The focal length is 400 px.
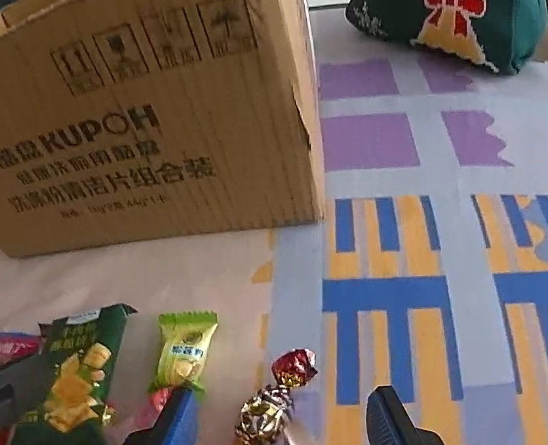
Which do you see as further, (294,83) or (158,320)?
(158,320)

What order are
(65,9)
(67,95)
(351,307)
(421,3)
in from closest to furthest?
1. (65,9)
2. (67,95)
3. (351,307)
4. (421,3)

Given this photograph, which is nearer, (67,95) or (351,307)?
(67,95)

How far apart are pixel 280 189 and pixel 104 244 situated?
0.121 m

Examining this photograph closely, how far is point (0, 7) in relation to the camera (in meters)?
1.359

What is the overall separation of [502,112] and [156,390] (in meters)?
0.293

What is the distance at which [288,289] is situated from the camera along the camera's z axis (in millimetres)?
198

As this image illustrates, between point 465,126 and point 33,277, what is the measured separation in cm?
31.7

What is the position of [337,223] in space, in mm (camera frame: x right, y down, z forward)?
(34, 0, 220)

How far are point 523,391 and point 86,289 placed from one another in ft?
0.790

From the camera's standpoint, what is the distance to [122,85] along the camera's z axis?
5.97 inches

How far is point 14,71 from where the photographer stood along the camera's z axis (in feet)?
0.463

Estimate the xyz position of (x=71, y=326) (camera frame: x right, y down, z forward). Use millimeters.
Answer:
(-105, 50, 184)

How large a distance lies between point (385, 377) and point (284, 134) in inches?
4.44

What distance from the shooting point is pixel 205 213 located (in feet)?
0.702

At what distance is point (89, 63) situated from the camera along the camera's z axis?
14.2 cm

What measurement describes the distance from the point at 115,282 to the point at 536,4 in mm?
382

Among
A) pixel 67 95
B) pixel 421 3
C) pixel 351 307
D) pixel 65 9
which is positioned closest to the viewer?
pixel 65 9

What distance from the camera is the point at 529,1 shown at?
0.803 ft

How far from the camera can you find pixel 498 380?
145 mm

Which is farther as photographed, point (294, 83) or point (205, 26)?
point (294, 83)

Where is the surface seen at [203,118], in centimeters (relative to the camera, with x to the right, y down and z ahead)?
(-2.9, -4.4, 16.5)

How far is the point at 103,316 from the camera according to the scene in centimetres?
18.5
